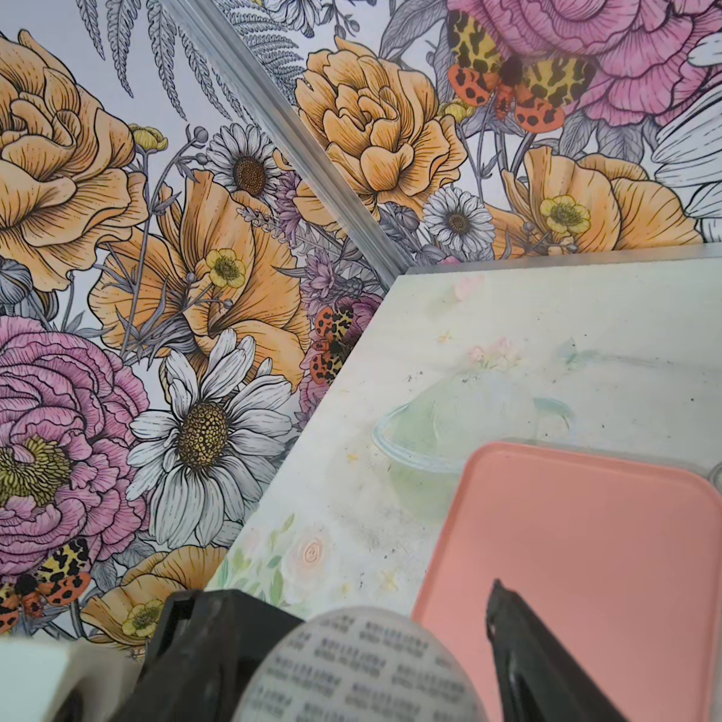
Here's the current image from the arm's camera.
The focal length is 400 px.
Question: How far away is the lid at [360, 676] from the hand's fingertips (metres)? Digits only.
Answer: 0.015

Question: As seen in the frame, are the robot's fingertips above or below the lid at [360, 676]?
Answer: above

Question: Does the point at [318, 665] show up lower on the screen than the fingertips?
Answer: yes

